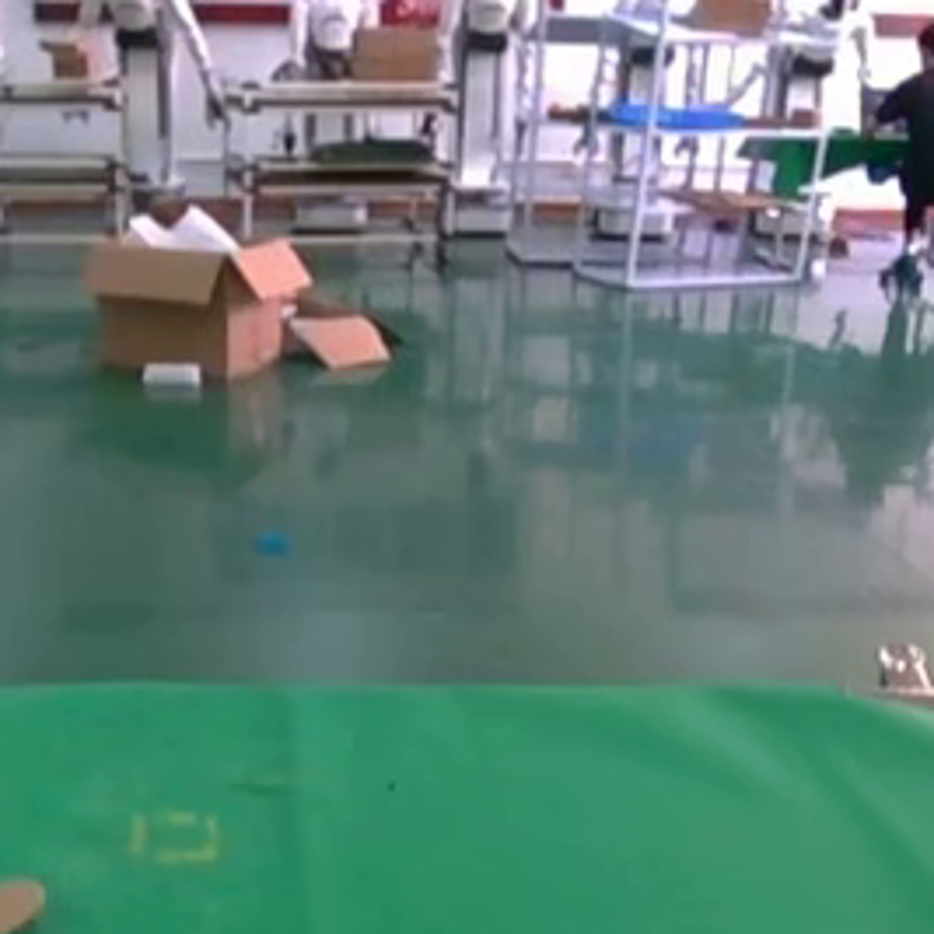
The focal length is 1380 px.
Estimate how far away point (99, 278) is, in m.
4.291
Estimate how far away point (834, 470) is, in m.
3.845
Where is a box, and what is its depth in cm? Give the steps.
Position in the image: (169, 306)
Endpoints: (99, 311), (281, 311)
Apparent span = 281 - 99 = 182 px
Physical span ≈ 57.8 cm
Depth = focal length · physical span / apparent span = 1380 · 57.8 / 182 = 438.3 cm
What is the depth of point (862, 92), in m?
6.095
